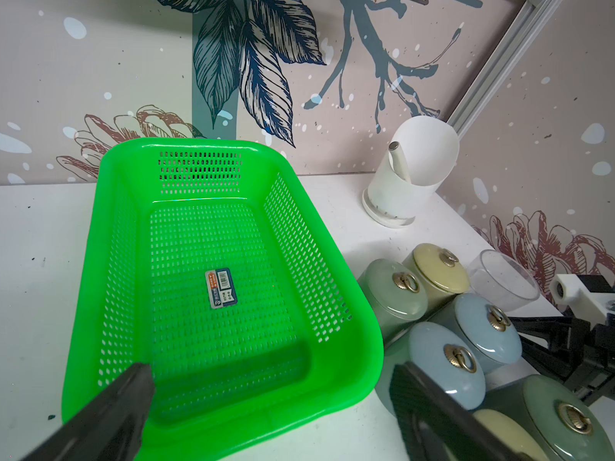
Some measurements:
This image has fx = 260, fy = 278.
How far ahead of your fingertips is the small sticker at 221,288, counting only the way the gripper faces (cm)? Round it.
22 cm
